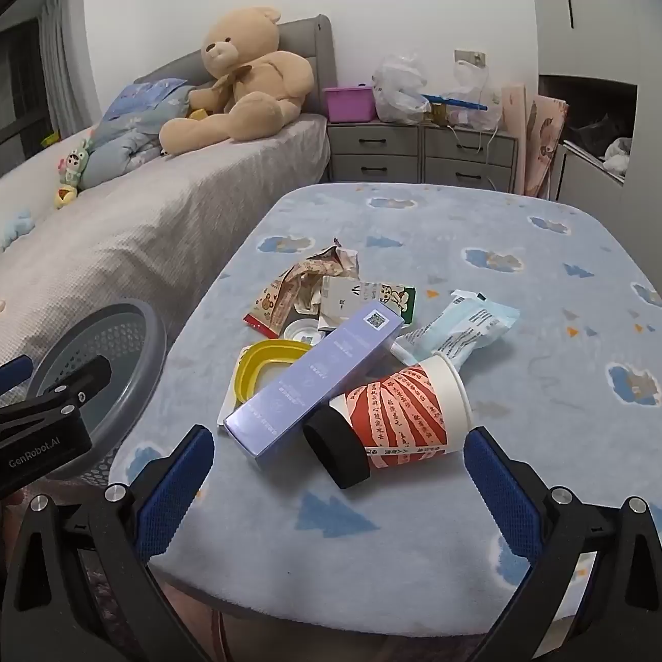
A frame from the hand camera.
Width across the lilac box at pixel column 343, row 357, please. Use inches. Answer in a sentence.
The lilac box at pixel column 343, row 357 is roughly 1.3 inches across.
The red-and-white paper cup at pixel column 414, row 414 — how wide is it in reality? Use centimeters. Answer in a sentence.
The real width of the red-and-white paper cup at pixel column 414, row 414 is roughly 6.8 centimeters.
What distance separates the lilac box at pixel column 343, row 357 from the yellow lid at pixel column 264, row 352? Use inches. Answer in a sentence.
distance from the lilac box at pixel column 343, row 357 to the yellow lid at pixel column 264, row 352 is roughly 3.9 inches
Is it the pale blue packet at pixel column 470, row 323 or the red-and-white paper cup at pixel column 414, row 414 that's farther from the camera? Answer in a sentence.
Of the pale blue packet at pixel column 470, row 323 and the red-and-white paper cup at pixel column 414, row 414, the one farther from the camera is the pale blue packet.
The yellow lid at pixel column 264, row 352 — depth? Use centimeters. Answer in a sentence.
Looking through the camera, the yellow lid at pixel column 264, row 352 is about 28.0 centimeters away.
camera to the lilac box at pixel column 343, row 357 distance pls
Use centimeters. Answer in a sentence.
Seen from the camera, the lilac box at pixel column 343, row 357 lies at a depth of 21.3 centimeters.
